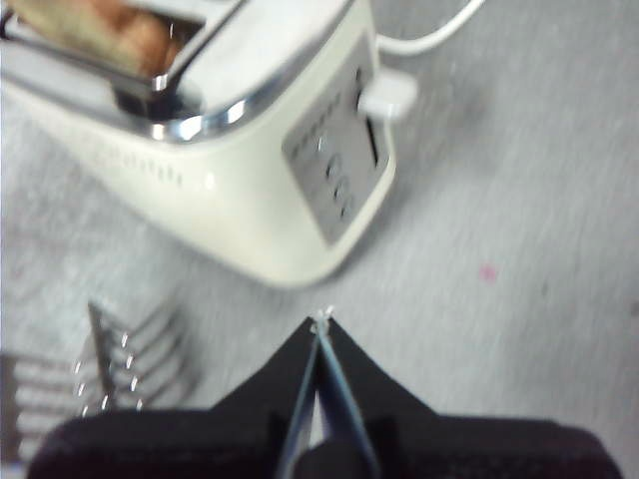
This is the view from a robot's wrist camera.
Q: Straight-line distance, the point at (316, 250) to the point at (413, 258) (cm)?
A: 8.5 cm
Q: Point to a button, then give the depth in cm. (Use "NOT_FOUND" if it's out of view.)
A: (334, 167), 26.3 cm
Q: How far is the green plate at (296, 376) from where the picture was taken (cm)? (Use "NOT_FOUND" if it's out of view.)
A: NOT_FOUND
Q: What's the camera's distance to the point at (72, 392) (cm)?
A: 35.0 cm
